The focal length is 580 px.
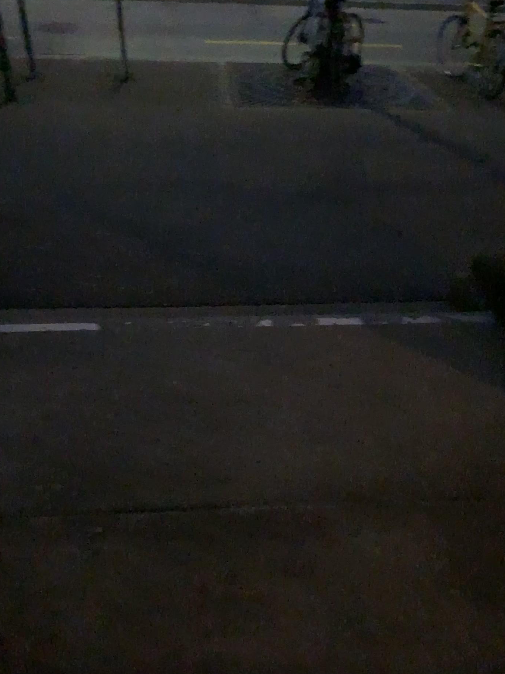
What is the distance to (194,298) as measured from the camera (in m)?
2.83

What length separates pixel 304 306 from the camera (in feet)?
8.39

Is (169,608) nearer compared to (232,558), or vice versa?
(169,608)

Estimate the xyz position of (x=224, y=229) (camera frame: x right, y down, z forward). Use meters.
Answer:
(-0.16, -0.63, 3.44)

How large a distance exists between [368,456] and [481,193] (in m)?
2.88

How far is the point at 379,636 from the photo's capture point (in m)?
1.36

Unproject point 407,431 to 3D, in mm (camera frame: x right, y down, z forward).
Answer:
(500, 306, 1896)

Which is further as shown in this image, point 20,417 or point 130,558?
point 20,417

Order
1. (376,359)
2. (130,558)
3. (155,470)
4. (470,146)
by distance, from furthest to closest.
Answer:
(470,146) > (376,359) > (155,470) > (130,558)

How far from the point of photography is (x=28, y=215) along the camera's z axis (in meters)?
3.51

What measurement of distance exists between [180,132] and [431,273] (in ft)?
9.21

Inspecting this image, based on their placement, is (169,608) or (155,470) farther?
(155,470)

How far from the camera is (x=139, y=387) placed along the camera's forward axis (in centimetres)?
204

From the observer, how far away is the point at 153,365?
2.14 metres

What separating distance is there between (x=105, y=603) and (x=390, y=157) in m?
4.08

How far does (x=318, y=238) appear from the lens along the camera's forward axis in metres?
3.39

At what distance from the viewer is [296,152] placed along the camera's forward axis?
467 centimetres

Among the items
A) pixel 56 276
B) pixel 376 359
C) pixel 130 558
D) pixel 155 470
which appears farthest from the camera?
pixel 56 276

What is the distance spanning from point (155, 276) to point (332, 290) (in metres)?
0.89

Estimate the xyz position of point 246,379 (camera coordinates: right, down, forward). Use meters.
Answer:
(-0.02, 0.15, 2.09)

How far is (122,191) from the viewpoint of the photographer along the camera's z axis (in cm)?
385

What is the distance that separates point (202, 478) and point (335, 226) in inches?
86.7

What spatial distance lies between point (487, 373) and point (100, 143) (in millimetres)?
3632
